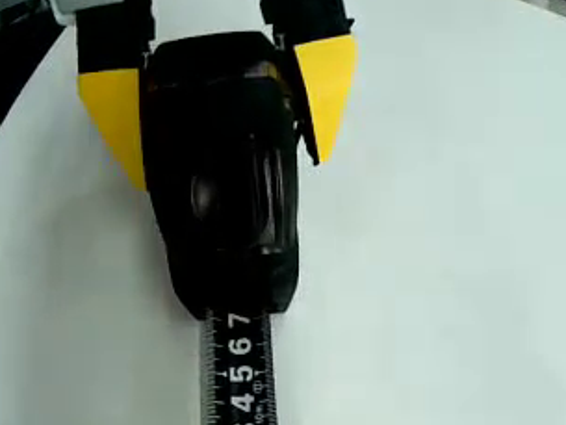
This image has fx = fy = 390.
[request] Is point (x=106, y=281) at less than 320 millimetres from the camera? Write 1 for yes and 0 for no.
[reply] 1
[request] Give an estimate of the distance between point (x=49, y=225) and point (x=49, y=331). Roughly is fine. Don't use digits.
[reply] Sixty-one millimetres
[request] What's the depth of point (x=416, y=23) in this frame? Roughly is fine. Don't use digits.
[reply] Three hundred twenty-one millimetres
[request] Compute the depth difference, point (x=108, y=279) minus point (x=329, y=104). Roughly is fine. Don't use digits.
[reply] Twenty-five millimetres
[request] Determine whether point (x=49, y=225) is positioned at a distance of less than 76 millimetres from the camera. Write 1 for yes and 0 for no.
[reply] 0
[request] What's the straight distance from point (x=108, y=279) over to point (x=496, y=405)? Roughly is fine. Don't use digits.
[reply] One hundred seventy-three millimetres
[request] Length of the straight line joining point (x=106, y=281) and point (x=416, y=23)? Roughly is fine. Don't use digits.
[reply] Three hundred thirty-two millimetres
